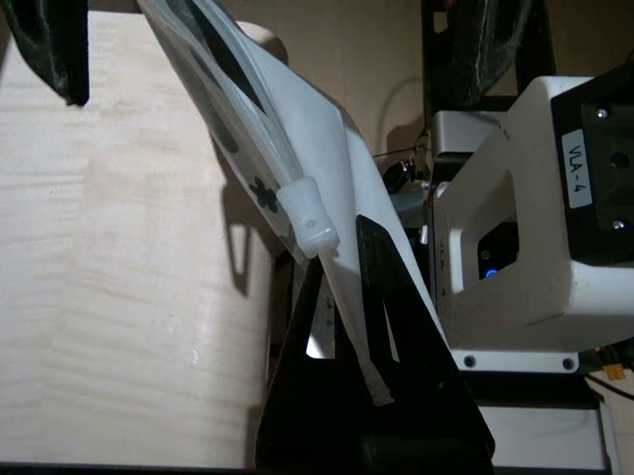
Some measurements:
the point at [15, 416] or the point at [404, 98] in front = the point at [15, 416]
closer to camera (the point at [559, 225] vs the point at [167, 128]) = the point at [559, 225]
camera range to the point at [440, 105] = 19.0 in
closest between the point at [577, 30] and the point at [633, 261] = the point at [633, 261]
